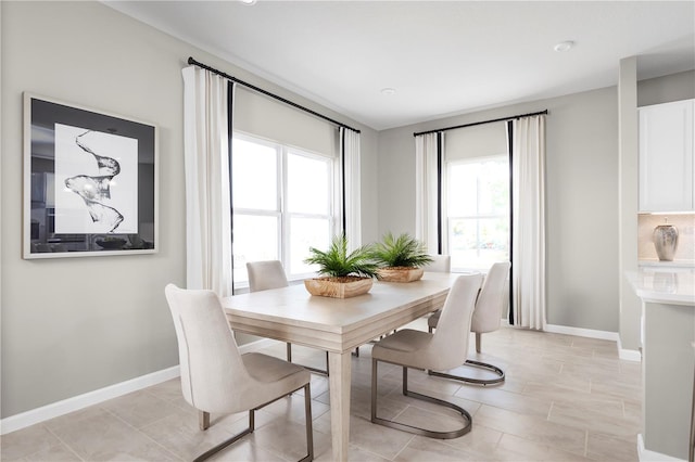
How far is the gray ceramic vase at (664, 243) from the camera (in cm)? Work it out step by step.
Opposite edges: (665, 224), (665, 262)
Real size ≈ 36.4 cm
Apparent size = 262 − 224 = 38 px
Focal length ≈ 370 px
Distance from the camera = focal length × real size / apparent size = 370 × 36.4 / 38 = 354.4 cm
